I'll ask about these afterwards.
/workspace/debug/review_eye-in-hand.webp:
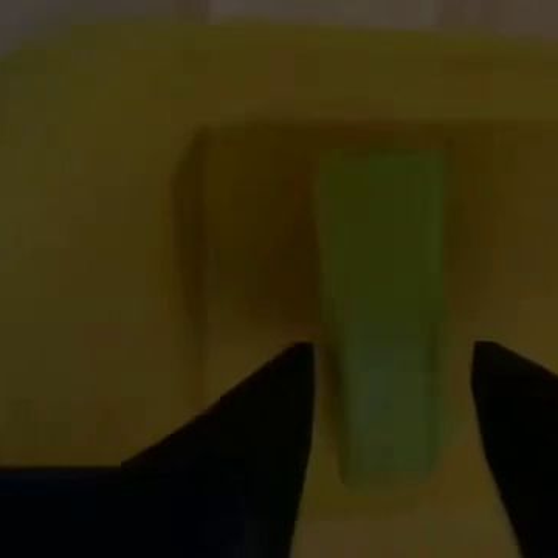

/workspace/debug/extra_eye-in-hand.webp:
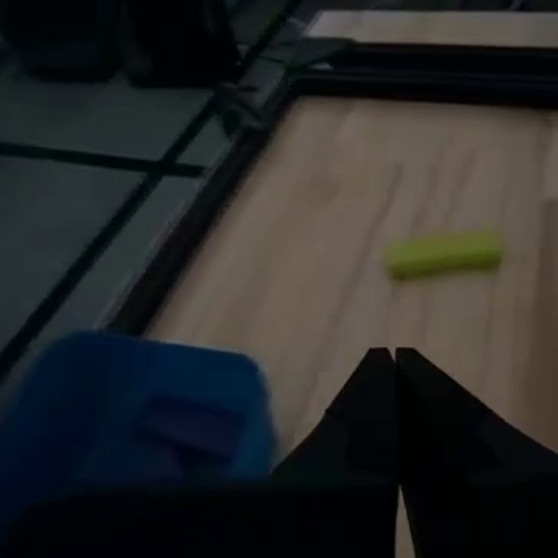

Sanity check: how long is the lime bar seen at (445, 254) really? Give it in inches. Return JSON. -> {"value_in": 3.1}
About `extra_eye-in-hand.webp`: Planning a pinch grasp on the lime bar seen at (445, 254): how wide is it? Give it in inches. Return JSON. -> {"value_in": 1.0}
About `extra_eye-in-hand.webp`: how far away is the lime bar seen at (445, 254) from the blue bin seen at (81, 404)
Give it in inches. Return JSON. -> {"value_in": 9.5}
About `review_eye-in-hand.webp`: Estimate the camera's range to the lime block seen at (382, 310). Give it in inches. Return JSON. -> {"value_in": 4.5}
